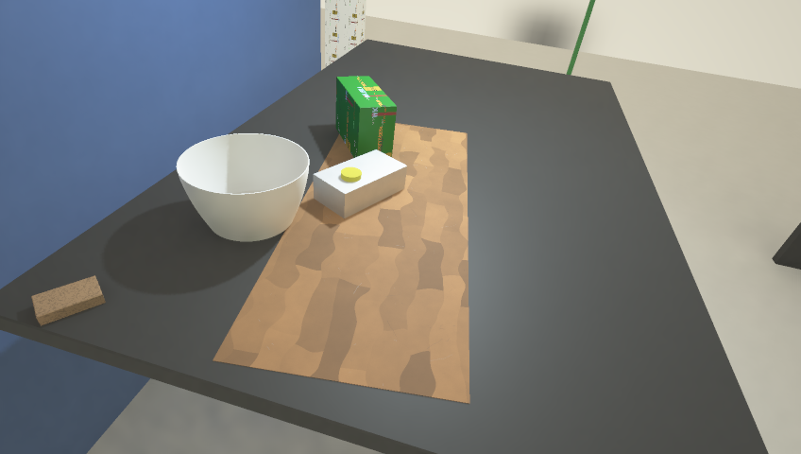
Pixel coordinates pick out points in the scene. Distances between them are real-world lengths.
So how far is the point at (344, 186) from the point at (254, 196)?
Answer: about 6in
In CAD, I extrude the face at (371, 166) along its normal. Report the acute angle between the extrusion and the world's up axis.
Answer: about 0°
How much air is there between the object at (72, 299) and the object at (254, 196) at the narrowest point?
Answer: about 6in
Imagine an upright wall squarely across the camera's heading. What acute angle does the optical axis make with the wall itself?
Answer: about 54°
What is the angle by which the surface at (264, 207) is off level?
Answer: about 79°
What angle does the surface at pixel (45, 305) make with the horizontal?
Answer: about 0°
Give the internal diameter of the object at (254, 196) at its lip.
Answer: about 7in
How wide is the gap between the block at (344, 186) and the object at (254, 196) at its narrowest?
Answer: about 1in
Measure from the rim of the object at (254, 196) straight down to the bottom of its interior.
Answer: about 4in
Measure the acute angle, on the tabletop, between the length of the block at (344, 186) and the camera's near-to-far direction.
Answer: about 38°
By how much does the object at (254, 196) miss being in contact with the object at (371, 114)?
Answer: about 6in
